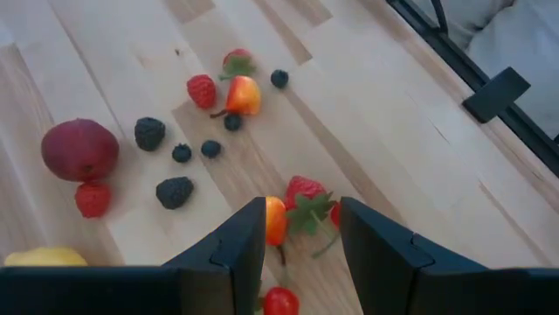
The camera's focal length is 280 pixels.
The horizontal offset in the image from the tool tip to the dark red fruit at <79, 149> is 149 millimetres to the left.
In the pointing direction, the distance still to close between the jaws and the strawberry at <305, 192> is 77 millimetres.
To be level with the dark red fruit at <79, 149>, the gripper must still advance 86 millimetres.
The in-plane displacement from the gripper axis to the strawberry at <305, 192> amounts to 6 millimetres to the right and 31 millimetres down.
